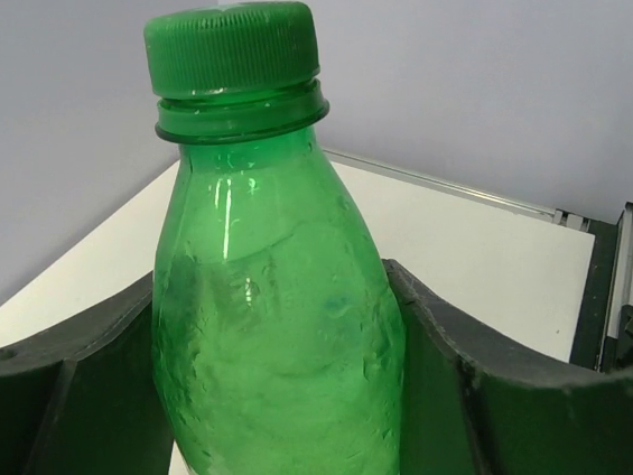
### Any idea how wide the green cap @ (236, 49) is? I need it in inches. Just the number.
1.1

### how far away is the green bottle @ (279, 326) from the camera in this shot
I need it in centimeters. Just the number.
8.4

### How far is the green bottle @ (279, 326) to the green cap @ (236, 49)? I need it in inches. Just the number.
1.8

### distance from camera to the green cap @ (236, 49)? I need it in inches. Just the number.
2.8

